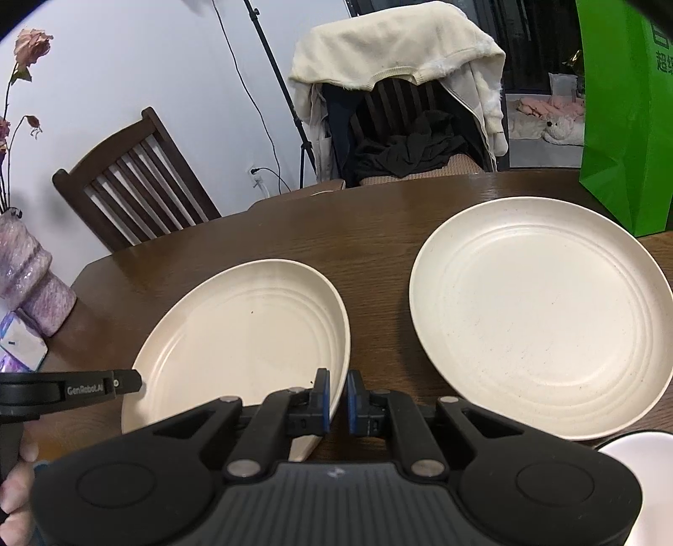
Question: Give an estimate of the distance between point x=109, y=276 and point x=461, y=429. I need it in meters.
Answer: 0.599 m

Question: What's the range from the camera to point x=422, y=128 in meters?
Answer: 0.865 m

Question: What's the depth of point x=571, y=360 in this frame in meters?
Answer: 0.152 m

Question: camera to point x=461, y=429 distance pls
I need it in meters.
Answer: 0.069 m

Question: Can you see whether point x=357, y=425 or point x=275, y=317 is farther from the camera?
Answer: Point x=275, y=317

Question: Say which is nearer to the lens: point x=109, y=276 or point x=336, y=98.
Answer: Point x=109, y=276

